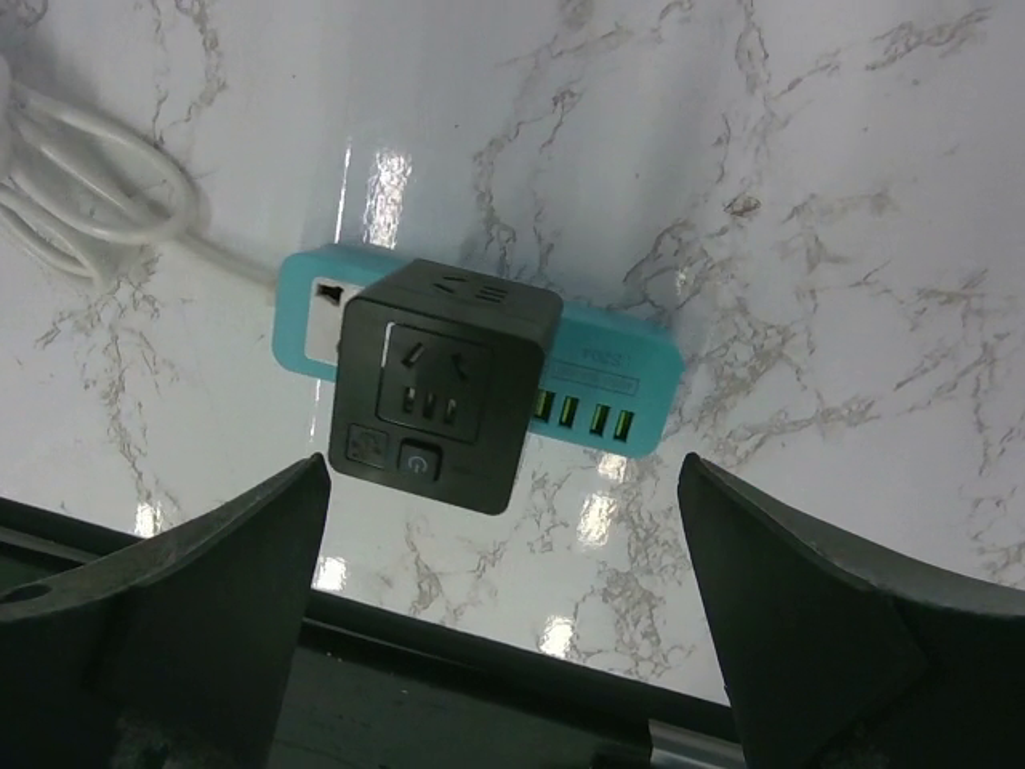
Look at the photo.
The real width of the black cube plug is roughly 5.7 cm.
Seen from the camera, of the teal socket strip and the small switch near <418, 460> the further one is the teal socket strip.
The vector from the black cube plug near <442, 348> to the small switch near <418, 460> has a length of 3.8 cm.
